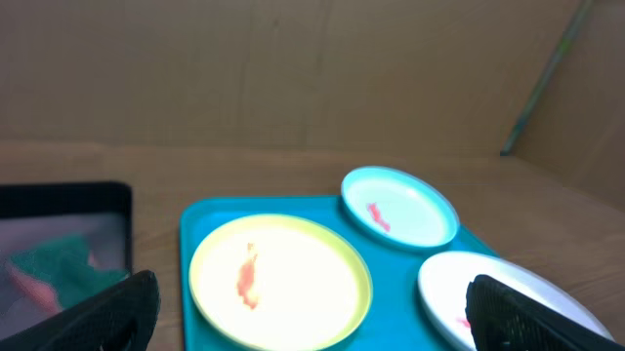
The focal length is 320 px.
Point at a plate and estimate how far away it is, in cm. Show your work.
Position in the image: (280, 278)
Edge pixels: (189, 282), (370, 282)
Size in the image = 370 - 189 = 181 px
True size ≈ 18.4 cm
Distance from the camera = focal length · true size / size in the image = 320 · 18.4 / 181 = 32.5 cm
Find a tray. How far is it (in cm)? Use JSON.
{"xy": [395, 328], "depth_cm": 31.6}
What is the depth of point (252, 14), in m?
0.53
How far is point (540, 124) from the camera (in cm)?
91.7
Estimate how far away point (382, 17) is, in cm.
62.3
